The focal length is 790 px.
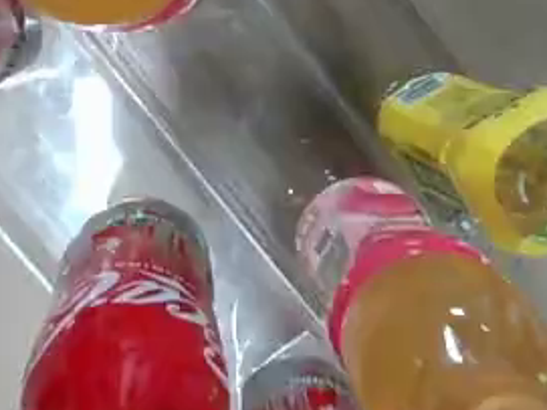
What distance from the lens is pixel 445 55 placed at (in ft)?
1.578

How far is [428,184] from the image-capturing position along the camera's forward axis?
16.55 inches

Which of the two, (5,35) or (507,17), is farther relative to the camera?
(507,17)

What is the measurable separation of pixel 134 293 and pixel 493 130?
0.196 metres

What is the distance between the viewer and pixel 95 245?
20.7cm

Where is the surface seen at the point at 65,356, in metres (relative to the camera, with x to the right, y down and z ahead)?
(-0.043, 0.031, 0.157)

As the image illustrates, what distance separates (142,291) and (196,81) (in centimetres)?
30.6

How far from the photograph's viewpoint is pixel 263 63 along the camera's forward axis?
0.470 metres

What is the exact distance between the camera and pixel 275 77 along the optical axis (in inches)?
18.63

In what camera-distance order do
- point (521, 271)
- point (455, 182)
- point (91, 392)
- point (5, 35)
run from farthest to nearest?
point (521, 271), point (455, 182), point (5, 35), point (91, 392)

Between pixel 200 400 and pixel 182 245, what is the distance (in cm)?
7.0

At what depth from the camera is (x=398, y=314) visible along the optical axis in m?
0.259

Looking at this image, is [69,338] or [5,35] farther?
[5,35]

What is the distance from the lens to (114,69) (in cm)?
32.1

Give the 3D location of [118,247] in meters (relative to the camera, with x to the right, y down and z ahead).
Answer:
(-0.041, 0.011, 0.202)

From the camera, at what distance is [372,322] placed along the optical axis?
26.1 centimetres

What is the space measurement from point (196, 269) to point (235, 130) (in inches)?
10.78

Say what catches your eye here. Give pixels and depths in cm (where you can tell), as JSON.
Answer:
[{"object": "red cola bottle", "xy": [118, 366], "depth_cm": 15.2}, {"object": "clear bottle tray", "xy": [114, 142]}]
